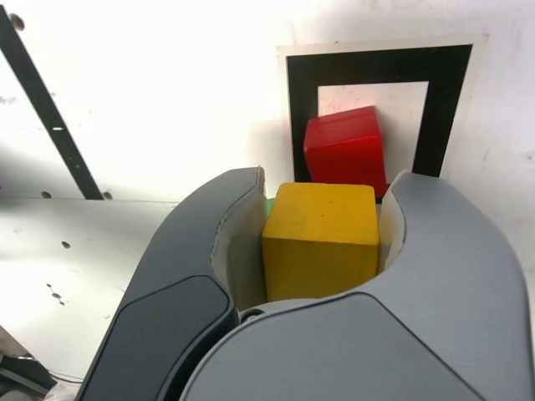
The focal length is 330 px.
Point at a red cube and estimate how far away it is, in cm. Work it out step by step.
Pixel: (343, 141)
Opposite edges: (306, 159), (382, 150)
Size in pixels = sqrt((382 - 306)**2 + (159 - 150)**2) = 77 px
Physical size ~ 4.0 cm
Distance = focal length * physical size / size in pixels = 330 * 4.0 / 77 = 17.1 cm
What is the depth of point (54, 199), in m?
0.298
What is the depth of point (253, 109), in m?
0.210
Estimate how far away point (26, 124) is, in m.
0.250
